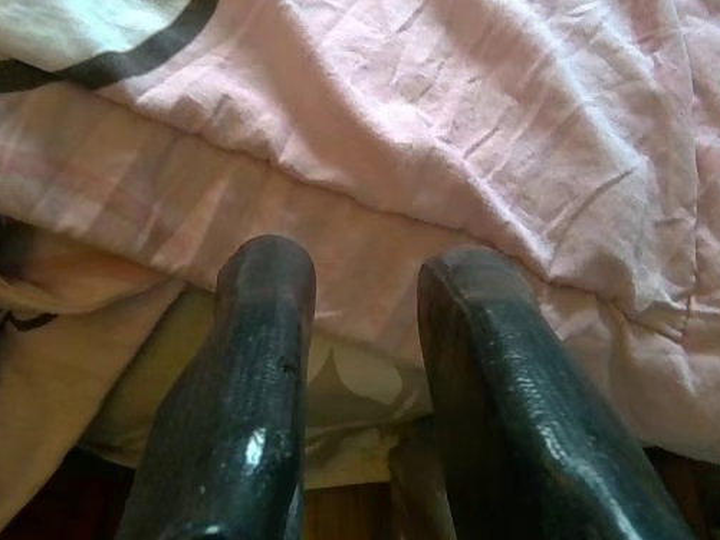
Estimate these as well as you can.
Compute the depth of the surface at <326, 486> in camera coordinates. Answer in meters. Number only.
0.374

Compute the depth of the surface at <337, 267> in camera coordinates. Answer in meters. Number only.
0.222

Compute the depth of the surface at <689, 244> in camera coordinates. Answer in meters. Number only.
0.224

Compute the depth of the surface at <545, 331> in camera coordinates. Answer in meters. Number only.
0.073

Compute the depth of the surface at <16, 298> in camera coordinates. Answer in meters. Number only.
0.203

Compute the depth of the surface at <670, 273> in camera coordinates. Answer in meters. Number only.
0.224

